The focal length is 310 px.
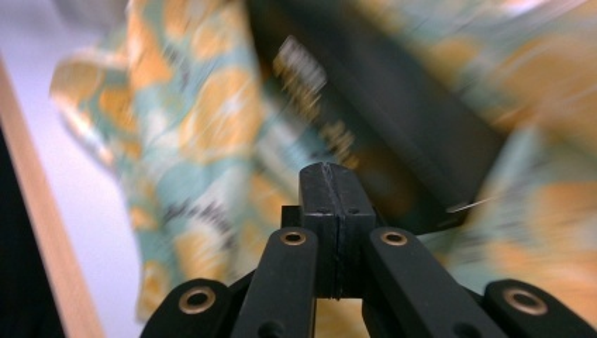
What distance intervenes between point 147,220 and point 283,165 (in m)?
0.074

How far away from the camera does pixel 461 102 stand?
138 mm

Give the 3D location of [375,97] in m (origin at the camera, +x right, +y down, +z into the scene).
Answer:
(0.035, -0.032, 0.138)

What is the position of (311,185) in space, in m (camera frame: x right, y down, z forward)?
(0.004, 0.005, 0.093)

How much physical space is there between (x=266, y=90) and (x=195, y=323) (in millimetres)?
175

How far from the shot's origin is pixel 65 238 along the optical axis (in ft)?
0.484

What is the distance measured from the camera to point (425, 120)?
0.132 m

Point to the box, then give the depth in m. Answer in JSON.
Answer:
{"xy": [393, 127], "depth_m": 0.131}

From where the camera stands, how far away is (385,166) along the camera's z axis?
138 millimetres

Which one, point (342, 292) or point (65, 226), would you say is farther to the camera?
point (65, 226)

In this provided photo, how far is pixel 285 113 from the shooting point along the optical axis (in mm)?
197

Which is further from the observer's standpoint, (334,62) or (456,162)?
(334,62)

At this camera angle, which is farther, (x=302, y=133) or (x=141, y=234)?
(x=302, y=133)

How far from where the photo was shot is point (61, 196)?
0.157 metres

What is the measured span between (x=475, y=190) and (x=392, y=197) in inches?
1.39

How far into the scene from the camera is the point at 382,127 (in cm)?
13.3

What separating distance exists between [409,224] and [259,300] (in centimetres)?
9.0

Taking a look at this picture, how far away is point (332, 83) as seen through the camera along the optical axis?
14.8 cm
